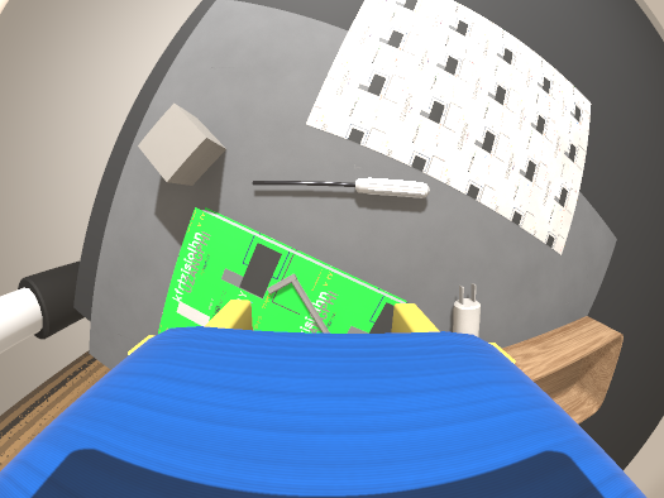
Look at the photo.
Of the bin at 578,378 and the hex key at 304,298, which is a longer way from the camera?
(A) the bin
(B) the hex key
(A) the bin
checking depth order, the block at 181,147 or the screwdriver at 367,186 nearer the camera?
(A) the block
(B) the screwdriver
(A) the block
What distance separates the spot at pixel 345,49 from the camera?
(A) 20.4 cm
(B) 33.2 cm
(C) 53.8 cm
(A) 20.4 cm
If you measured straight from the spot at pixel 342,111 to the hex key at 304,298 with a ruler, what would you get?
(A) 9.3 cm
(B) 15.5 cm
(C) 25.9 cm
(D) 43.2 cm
(B) 15.5 cm
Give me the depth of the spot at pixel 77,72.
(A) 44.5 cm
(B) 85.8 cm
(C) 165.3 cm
(B) 85.8 cm
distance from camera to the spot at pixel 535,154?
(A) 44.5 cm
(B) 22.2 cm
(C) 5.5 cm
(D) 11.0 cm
(B) 22.2 cm
